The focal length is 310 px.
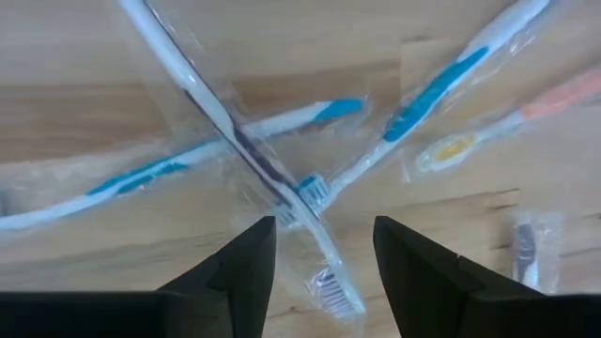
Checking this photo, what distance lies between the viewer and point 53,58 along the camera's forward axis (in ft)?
0.371

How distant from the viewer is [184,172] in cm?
13.4

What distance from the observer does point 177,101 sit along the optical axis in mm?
126

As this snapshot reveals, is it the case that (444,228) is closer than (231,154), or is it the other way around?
(231,154)

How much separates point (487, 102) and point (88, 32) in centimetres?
18.3

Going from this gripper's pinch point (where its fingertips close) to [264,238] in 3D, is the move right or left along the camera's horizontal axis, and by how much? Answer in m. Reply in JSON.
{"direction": "left", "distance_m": 0.021}

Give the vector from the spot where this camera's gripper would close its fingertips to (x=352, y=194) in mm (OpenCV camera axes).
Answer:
(15, -8, 44)

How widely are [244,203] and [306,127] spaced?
0.046 metres

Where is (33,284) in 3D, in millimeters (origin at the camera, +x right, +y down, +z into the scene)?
(-119, 50, 133)

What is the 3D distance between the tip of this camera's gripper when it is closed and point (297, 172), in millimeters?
42

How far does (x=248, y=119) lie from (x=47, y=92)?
77mm

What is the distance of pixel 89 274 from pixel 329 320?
0.404 ft

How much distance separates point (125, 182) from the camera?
13.0 cm

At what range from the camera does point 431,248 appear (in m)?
0.079

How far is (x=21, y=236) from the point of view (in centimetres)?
12.7

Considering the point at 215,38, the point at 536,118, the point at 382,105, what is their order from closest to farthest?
1. the point at 215,38
2. the point at 382,105
3. the point at 536,118

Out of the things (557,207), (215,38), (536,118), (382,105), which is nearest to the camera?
(215,38)

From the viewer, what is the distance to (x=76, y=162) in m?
0.124

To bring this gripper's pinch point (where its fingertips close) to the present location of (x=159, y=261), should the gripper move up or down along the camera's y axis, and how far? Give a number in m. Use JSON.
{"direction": "down", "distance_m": 0.023}

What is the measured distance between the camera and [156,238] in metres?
0.139

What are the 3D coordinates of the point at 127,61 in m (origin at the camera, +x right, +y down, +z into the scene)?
(-0.069, -0.043, 0.118)

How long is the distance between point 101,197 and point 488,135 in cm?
19.1

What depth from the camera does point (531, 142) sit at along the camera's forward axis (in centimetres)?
16.8

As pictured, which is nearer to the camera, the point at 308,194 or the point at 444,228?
the point at 308,194

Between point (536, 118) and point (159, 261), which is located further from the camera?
point (536, 118)

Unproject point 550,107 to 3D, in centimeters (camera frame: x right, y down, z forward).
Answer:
(13.6, -3.5, 16.5)
